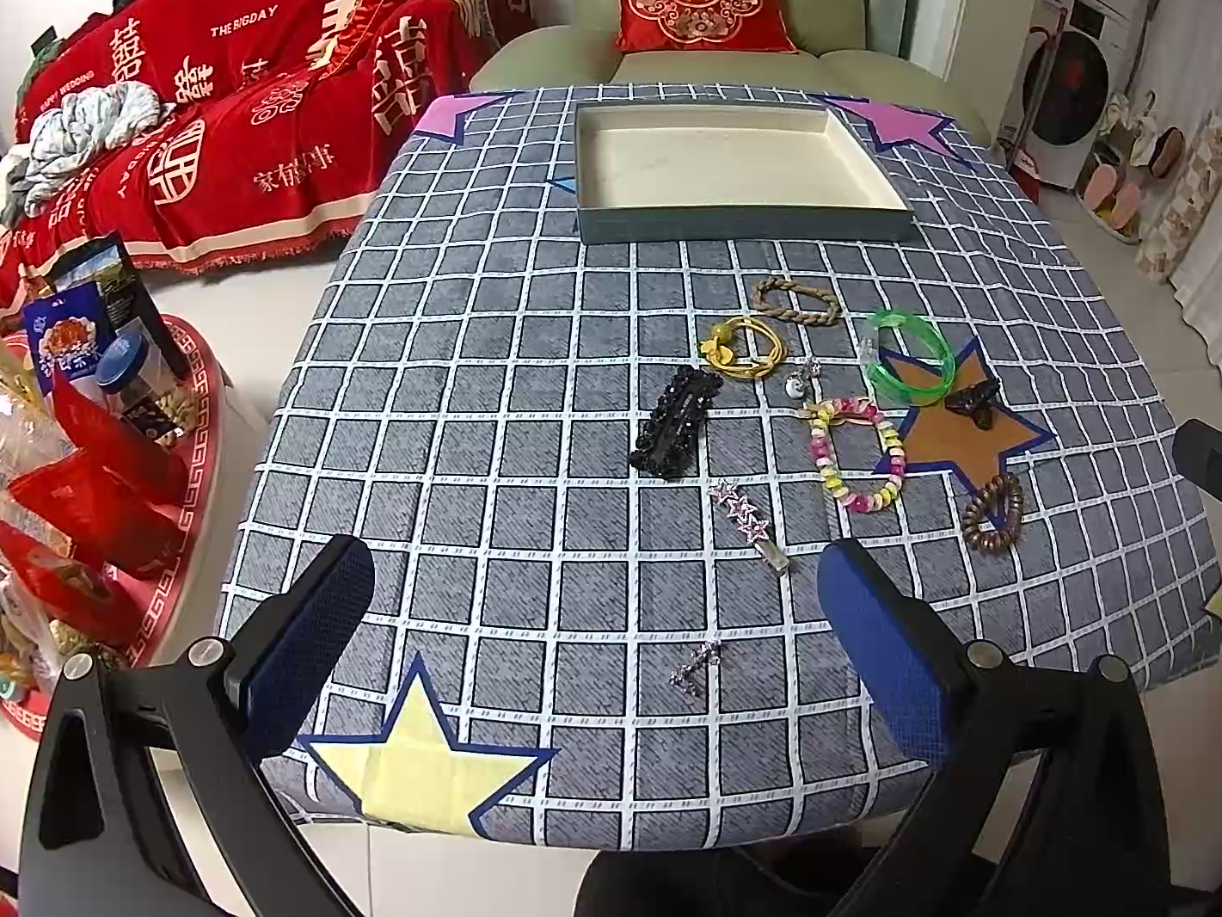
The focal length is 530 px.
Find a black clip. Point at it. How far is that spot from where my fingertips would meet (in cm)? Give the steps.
Where the fingertips would meet: pixel (592, 525), depth ≈ 13.1 cm
Black clip: pixel (675, 420), depth ≈ 31.1 cm
Forward = object depth - fingertip depth = 31.1 - 13.1 = 18.0 cm
Right of the fingertips ≈ 4.9 cm
Down from the fingertips ≈ -1.5 cm
Straight-line distance = √(forward² + right² + down²) = √(18.0² + 4.9² + (-1.5)²) = 18.7 cm
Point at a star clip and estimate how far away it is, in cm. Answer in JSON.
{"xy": [751, 525], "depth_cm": 26.6}
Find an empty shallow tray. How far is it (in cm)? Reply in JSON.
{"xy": [740, 224], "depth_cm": 40.2}
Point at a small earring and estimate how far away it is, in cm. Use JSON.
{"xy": [696, 664], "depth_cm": 22.7}
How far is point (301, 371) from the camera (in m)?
0.353
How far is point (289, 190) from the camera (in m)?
1.105
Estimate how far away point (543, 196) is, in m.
0.465
